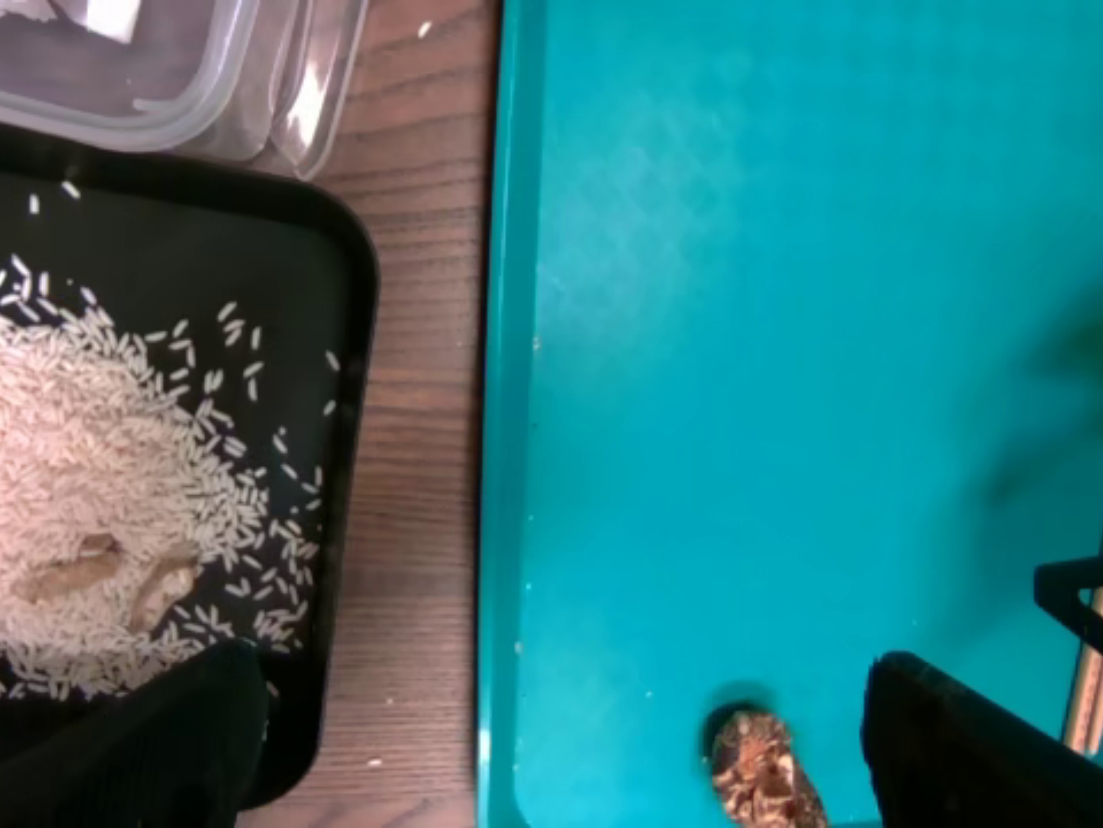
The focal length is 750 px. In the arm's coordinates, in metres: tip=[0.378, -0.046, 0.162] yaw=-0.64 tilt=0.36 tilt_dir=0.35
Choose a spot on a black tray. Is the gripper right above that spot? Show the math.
Black tray: at (184, 233)
Going straight down, the gripper lands at: (464, 439)
Gap right in the picture: about -0.085 m
Gap up in the picture: about 0.067 m
Picture right, in the arm's axes = (cos(yaw), sin(yaw)) = (cos(-0.64), sin(-0.64)) = (0.802, -0.597)
Picture up, in the arm's axes = (-sin(yaw), cos(yaw)) = (0.597, 0.802)
Move = gap right * picture right + gap up * picture up = -0.085 * (0.802, -0.597) + 0.067 * (0.597, 0.802) = (-0.028, 0.104) m
New position = tip + move = (0.378, -0.046) + (-0.028, 0.104) = (0.350, 0.058) m
Distance to move = sqrt((-0.028)^2 + 0.104^2) = 0.108 m
Lined up (within 0.02 m)? 0.108 >= 0.02, so no
